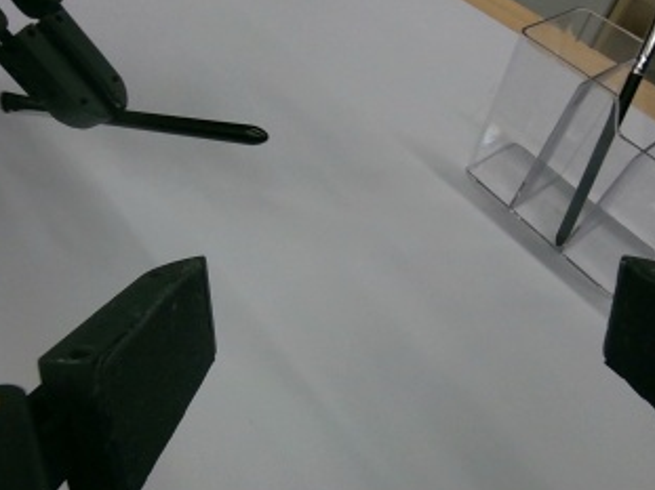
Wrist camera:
Find the depth of pixel (340, 421). Give it in cm. Just the number. 20.7
Work out how far pixel (521, 251) is from the camera's viewpoint. Give it in cm. Just the number. 27.0
Distance from camera: which is greater, pixel (131, 459) or pixel (182, 51)? pixel (182, 51)
What's the camera depth reading for pixel (142, 162), in cm? Just the number. 29.4
Find the depth of pixel (302, 375). Give it in cm. Just the number. 21.9
Tell me how far into the scene pixel (458, 293) sits, measured from the camera. Give it in cm. Just the number. 25.0
how far is it pixel (142, 162) to pixel (131, 459)
Give it in cm. Just the number. 25.5
